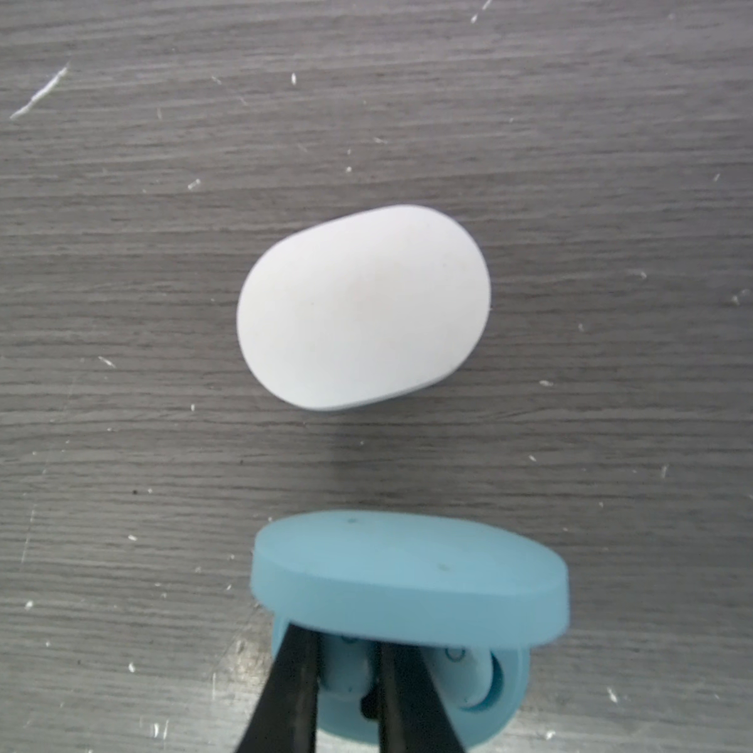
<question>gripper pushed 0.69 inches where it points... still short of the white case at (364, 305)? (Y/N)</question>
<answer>Y.</answer>
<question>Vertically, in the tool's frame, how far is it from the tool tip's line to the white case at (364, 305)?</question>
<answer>2.3 inches up.</answer>
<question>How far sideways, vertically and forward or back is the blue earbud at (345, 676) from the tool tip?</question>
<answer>0.0 inches right, 0.1 inches down, 0.4 inches back.</answer>
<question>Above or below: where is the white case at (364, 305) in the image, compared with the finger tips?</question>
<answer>Above.</answer>
